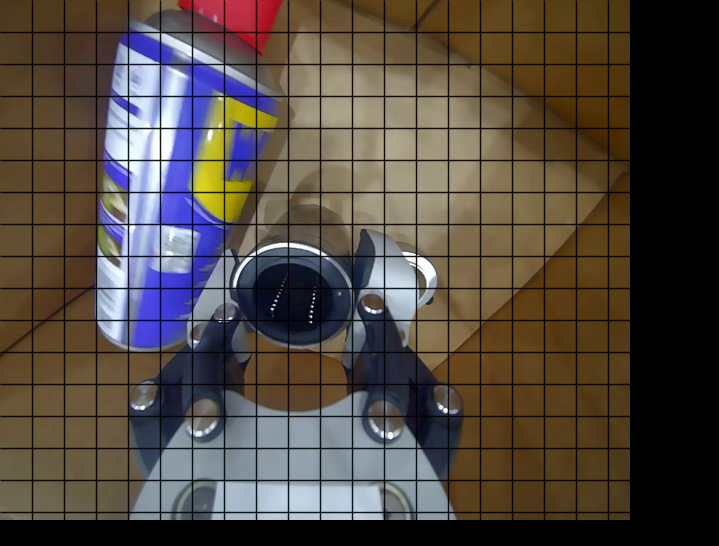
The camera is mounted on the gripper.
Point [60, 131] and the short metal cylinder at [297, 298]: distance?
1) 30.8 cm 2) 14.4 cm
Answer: 2) 14.4 cm
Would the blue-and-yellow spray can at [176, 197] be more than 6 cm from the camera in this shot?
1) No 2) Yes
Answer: 2) Yes
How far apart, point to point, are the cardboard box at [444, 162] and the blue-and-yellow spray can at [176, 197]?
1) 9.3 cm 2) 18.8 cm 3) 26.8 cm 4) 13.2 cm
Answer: 4) 13.2 cm
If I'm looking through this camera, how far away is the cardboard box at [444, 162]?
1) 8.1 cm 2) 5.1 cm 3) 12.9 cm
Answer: 3) 12.9 cm
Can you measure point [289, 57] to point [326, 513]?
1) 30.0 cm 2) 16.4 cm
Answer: 2) 16.4 cm
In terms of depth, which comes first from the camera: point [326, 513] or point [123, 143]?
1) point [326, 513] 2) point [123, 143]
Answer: 1) point [326, 513]
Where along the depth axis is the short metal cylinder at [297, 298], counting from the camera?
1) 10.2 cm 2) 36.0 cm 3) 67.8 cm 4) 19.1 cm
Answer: 1) 10.2 cm
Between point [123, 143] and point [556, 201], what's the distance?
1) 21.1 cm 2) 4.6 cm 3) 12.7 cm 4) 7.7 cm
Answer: 1) 21.1 cm
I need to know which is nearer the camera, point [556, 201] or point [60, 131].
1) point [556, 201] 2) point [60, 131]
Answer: 2) point [60, 131]
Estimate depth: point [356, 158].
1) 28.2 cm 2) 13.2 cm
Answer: 2) 13.2 cm
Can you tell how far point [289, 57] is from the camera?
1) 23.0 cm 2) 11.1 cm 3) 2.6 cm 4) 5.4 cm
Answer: 2) 11.1 cm
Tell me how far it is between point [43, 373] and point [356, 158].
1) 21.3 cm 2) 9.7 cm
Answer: 1) 21.3 cm
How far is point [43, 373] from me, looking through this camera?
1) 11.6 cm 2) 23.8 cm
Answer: 1) 11.6 cm
